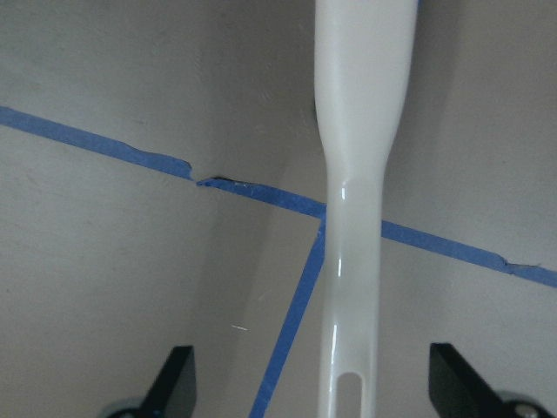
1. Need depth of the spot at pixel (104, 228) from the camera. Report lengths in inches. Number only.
9.3
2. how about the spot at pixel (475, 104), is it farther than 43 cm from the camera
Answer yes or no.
No
